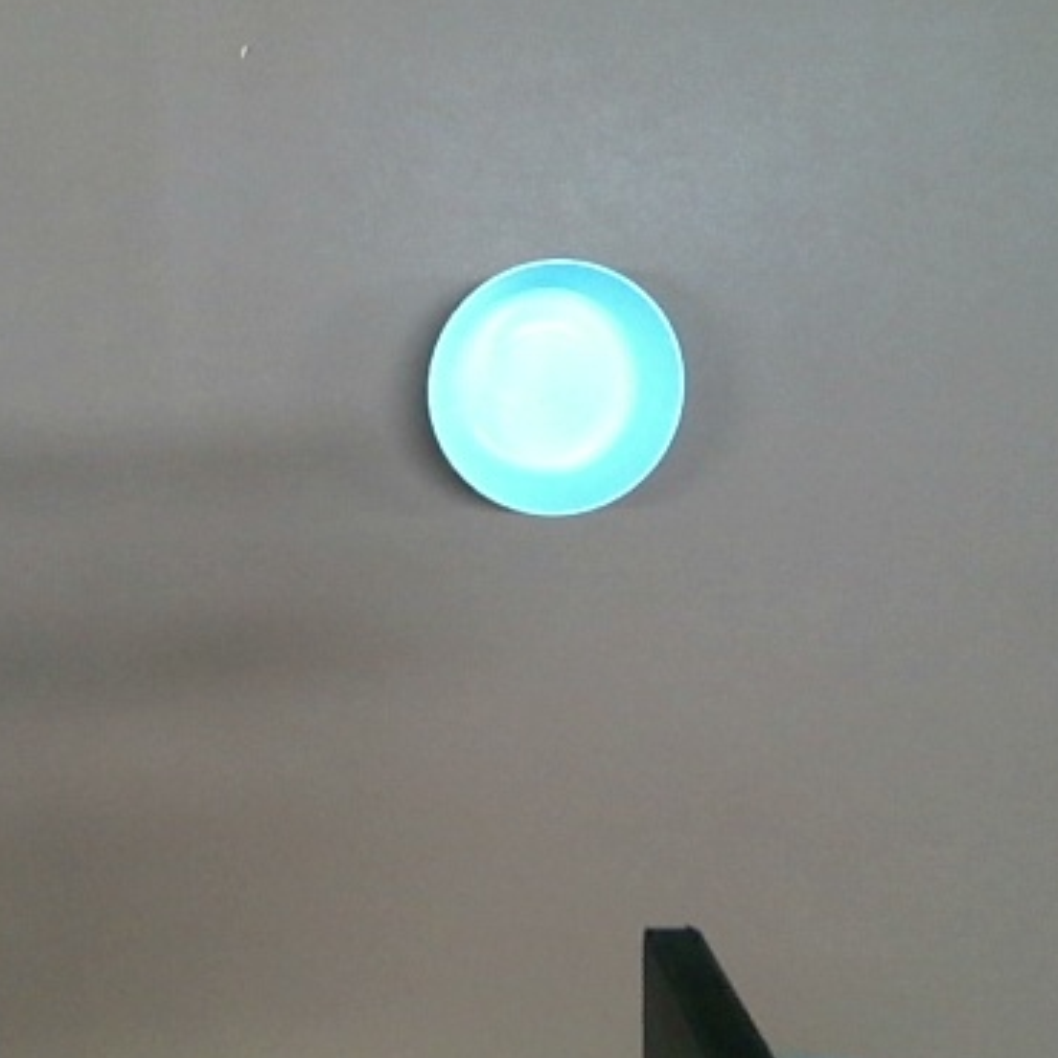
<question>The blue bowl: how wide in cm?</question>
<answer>12.3cm</answer>
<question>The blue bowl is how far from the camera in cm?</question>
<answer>54.8cm</answer>
